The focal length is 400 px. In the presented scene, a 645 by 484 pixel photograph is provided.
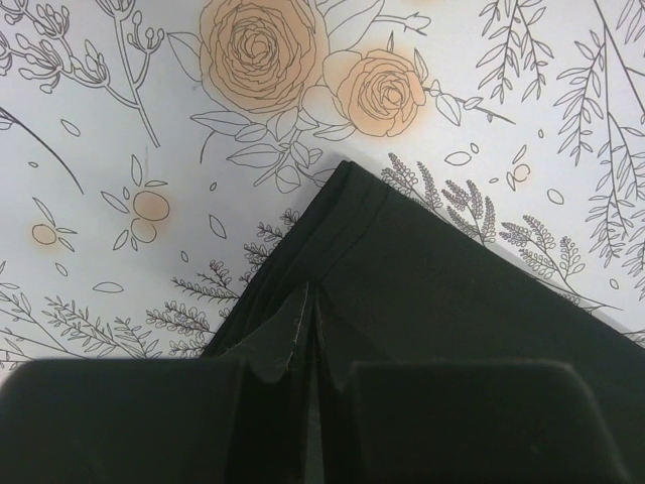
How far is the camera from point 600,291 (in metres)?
0.155

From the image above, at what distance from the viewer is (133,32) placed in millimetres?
120

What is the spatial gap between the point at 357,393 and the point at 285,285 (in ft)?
0.382

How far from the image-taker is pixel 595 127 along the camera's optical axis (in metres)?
0.132

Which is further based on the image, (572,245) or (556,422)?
(572,245)

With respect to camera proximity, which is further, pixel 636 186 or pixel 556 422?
pixel 636 186

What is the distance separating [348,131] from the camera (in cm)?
13.1

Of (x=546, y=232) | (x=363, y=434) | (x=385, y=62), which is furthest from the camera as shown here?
(x=546, y=232)

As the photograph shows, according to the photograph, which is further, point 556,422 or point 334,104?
point 334,104

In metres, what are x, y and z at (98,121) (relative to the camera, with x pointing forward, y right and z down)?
(0.129, -0.071, -0.041)

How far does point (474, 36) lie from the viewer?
0.121 m

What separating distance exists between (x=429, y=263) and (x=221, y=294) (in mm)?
80

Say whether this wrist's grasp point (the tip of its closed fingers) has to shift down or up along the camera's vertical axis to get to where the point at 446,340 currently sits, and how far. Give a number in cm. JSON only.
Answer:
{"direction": "down", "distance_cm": 2.0}

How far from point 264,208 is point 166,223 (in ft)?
0.118

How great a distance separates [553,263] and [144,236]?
0.154m

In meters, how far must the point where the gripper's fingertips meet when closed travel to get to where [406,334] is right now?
0.042

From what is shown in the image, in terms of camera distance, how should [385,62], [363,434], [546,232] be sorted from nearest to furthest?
[363,434] → [385,62] → [546,232]

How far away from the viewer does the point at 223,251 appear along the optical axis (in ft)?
0.480

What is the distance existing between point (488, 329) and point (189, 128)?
0.436 ft

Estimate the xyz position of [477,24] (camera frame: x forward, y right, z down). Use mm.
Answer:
(120, 50, -68)

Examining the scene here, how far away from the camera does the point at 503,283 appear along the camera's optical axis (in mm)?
148

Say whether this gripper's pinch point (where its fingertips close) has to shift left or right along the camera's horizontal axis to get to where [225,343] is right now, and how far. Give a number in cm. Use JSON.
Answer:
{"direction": "left", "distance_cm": 3.5}

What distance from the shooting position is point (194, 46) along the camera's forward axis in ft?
0.398

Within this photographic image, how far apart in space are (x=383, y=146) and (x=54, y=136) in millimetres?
110

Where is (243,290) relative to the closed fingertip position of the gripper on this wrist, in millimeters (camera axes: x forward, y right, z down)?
(3, -26, -1)

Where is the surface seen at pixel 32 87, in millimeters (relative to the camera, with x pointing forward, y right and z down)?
(125, -90, -51)

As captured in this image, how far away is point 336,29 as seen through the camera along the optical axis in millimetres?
120
